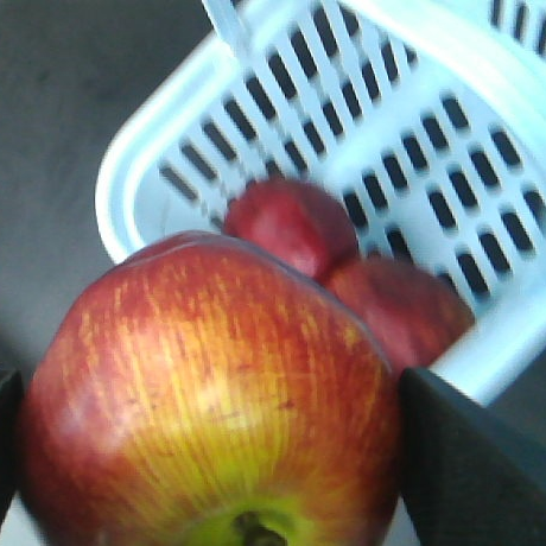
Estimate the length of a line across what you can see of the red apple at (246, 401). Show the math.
Actual size ≈ 6.7 cm
Endpoints: (25, 401), (395, 401)
Size in pixels = 395 - 25 = 370 px
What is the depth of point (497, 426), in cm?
9.5
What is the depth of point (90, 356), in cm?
9.9
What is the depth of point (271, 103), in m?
0.32
